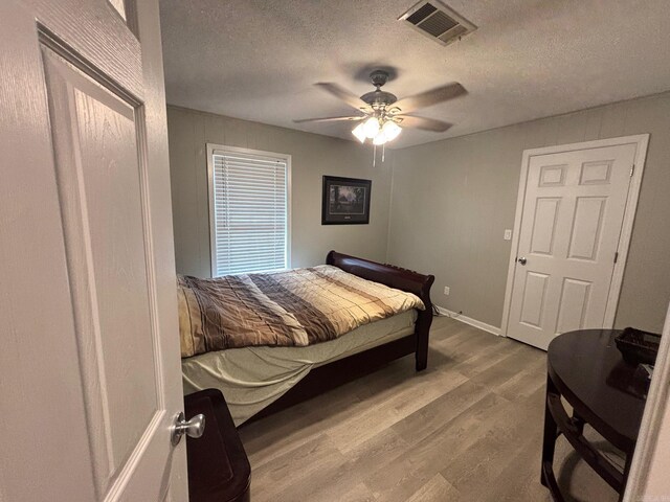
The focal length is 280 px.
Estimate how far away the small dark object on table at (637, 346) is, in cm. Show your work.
Edges: (615, 340), (658, 350)
Real span ≈ 22.1 cm
Span in pixels = √((658 − 615)² + (350 − 340)²) = 44 px
Depth = focal length × real span ÷ span in pixels = 280 × 22.1 ÷ 44 = 140.6 cm
